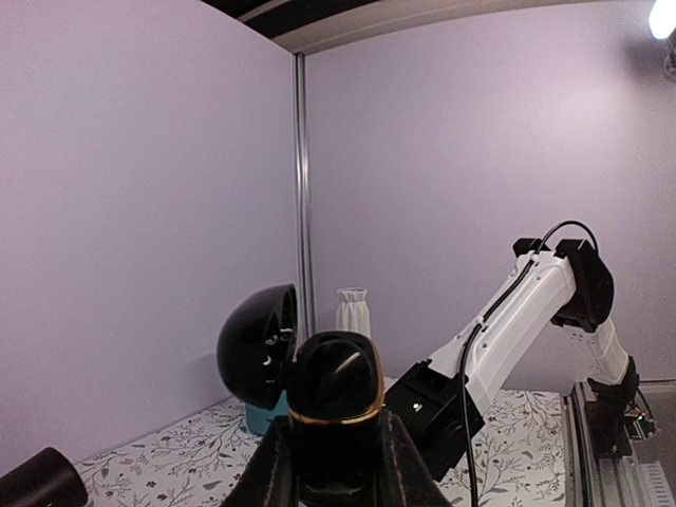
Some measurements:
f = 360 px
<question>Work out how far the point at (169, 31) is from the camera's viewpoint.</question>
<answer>Around 61.9 centimeters</answer>
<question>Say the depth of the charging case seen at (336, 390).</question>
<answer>Around 7.2 centimeters</answer>
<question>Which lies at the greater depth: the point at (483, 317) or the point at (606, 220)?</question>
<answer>The point at (606, 220)</answer>
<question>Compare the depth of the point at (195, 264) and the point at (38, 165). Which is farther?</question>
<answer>The point at (195, 264)</answer>
